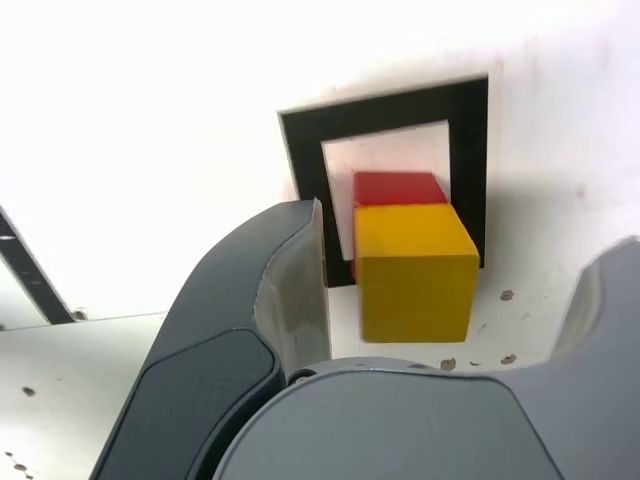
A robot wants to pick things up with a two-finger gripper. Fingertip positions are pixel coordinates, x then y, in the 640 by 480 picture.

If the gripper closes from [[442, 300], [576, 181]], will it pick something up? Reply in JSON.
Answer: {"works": false, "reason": "finger_hits_object"}

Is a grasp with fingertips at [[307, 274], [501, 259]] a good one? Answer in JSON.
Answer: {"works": true}

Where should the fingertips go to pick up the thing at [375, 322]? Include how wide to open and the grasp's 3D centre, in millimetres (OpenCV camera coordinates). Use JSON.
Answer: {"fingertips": [[356, 307], [468, 191]], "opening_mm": 71, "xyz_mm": [38, 6, 165]}

